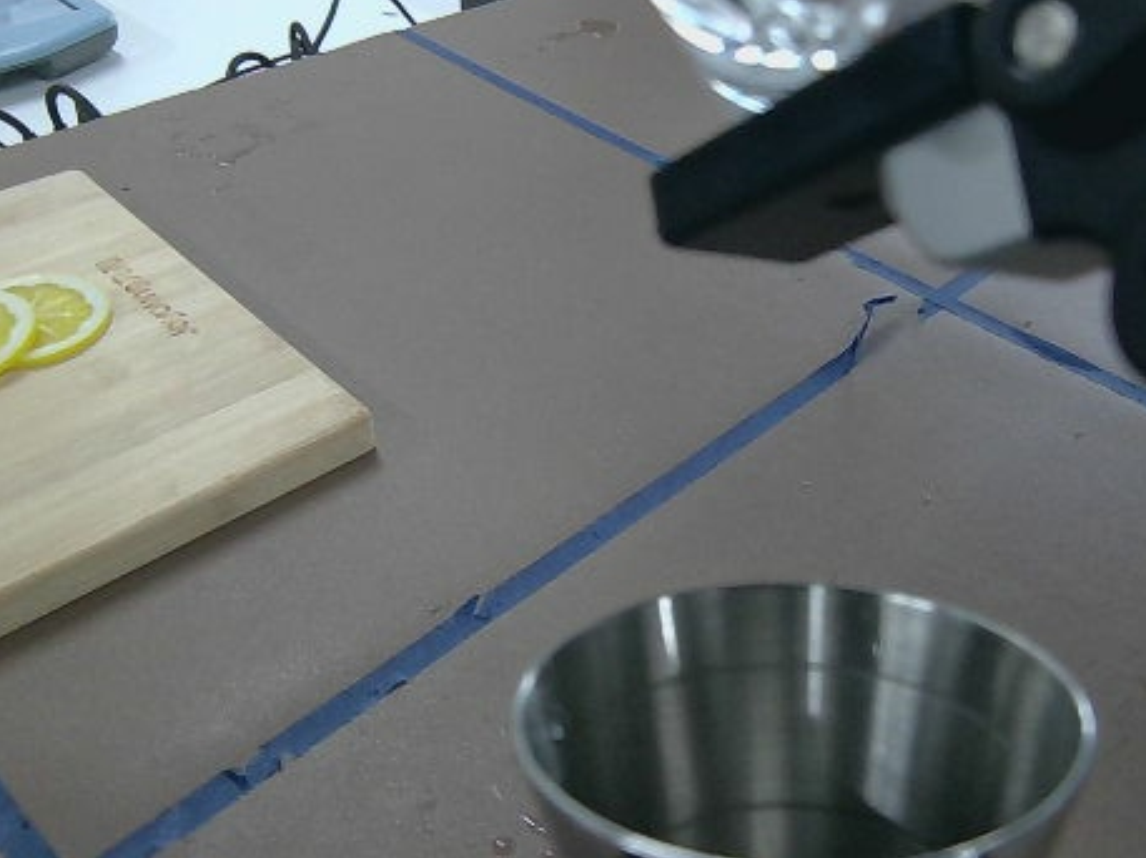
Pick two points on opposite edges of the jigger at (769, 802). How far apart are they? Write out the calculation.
Actual span ~ 6.9 cm
Edges: (540, 802), (1072, 802)
Apparent span = 1072 - 540 = 532 px
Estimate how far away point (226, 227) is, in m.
0.533
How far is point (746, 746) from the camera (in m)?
0.187
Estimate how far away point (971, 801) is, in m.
0.180
